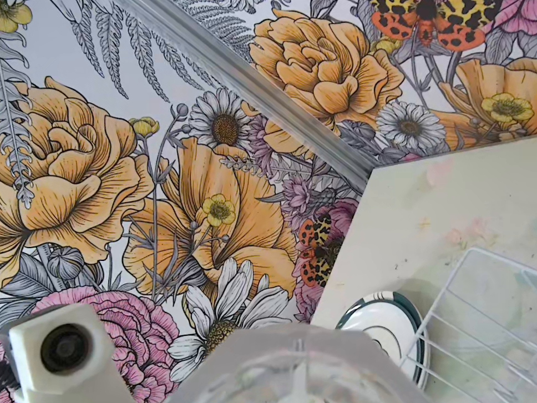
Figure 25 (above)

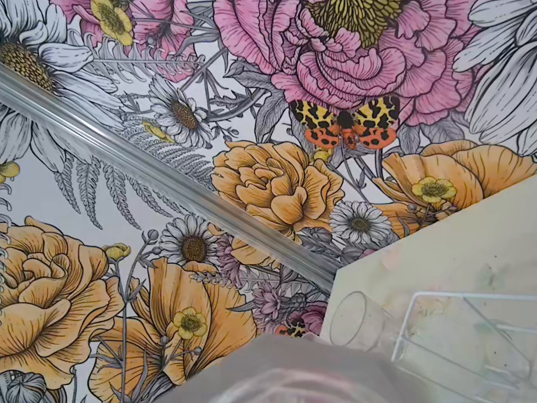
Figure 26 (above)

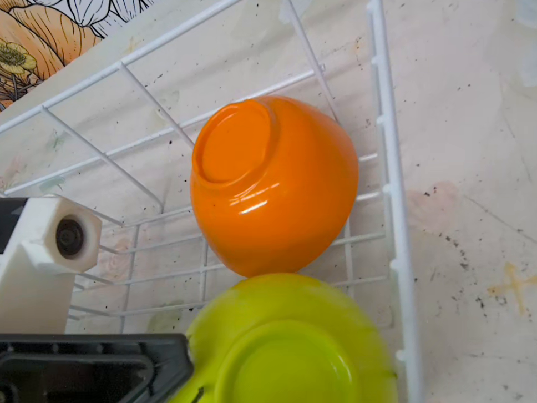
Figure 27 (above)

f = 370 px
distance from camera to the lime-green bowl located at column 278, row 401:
12.5 centimetres
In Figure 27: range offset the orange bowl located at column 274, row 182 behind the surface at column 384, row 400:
7.9 centimetres
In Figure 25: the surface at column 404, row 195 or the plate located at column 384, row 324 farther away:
The surface at column 404, row 195
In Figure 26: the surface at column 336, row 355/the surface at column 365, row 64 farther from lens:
The surface at column 365, row 64
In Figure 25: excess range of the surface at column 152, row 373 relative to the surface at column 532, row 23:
26.3 centimetres
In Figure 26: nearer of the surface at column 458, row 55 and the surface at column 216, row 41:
The surface at column 458, row 55
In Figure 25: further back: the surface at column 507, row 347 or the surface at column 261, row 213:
The surface at column 261, row 213
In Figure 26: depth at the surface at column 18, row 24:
64.7 centimetres
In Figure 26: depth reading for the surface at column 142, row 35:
57.3 centimetres
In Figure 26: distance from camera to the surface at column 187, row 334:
70.1 centimetres
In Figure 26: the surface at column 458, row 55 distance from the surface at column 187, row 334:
60.1 centimetres
